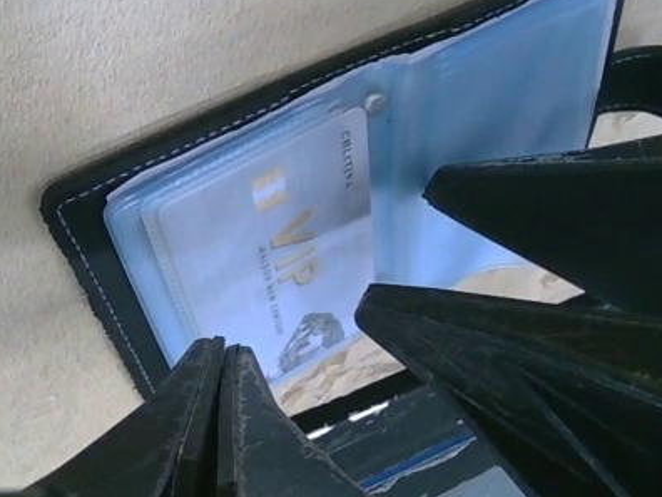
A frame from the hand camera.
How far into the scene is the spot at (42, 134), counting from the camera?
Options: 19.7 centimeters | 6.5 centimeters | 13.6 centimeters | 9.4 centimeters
13.6 centimeters
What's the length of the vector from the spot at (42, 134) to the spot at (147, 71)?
2.4 centimeters
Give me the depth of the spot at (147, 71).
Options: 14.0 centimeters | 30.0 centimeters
14.0 centimeters
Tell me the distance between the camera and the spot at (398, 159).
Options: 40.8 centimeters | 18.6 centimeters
18.6 centimeters
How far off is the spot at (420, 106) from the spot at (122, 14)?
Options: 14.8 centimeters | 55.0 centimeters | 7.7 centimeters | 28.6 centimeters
7.7 centimeters
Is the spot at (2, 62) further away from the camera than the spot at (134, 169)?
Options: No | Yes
No
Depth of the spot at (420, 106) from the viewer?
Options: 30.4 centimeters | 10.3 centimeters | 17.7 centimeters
17.7 centimeters
